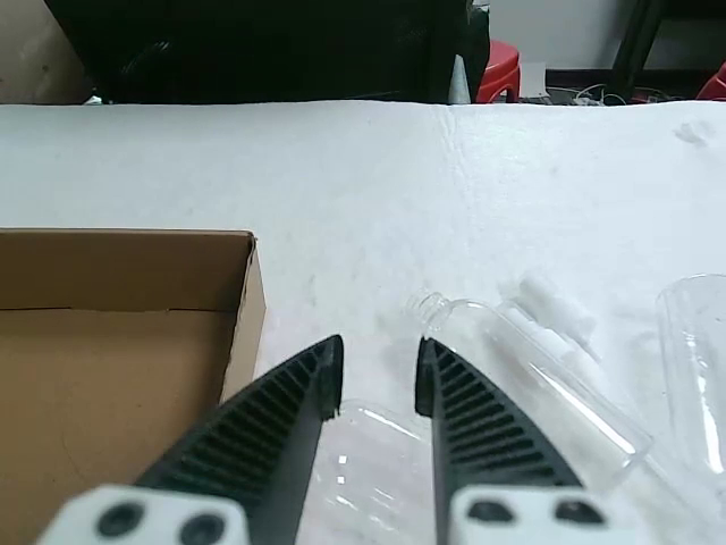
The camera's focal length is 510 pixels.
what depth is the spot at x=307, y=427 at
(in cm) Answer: It's 11.1 cm away.
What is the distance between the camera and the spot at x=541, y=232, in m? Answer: That's 0.317 m.
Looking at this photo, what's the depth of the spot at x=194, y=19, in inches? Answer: About 23.0 in from the camera.
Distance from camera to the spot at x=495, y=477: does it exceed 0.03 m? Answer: Yes
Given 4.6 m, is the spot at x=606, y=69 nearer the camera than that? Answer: Yes
